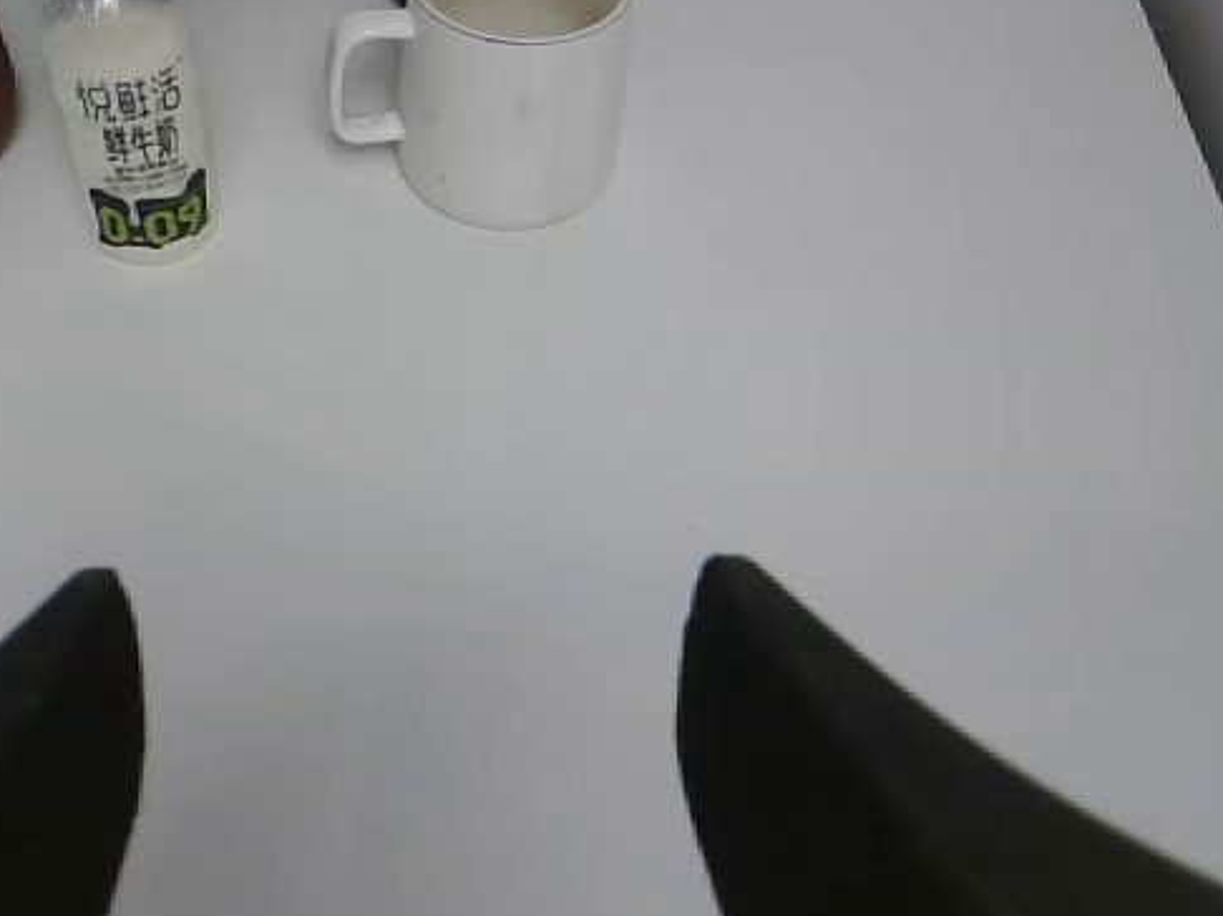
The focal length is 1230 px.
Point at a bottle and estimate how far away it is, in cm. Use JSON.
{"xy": [119, 71], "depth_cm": 40.0}
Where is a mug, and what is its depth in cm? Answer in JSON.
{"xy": [507, 74], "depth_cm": 43.4}
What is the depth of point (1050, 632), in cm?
38.3
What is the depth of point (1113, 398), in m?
0.441
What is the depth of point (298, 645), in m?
0.372
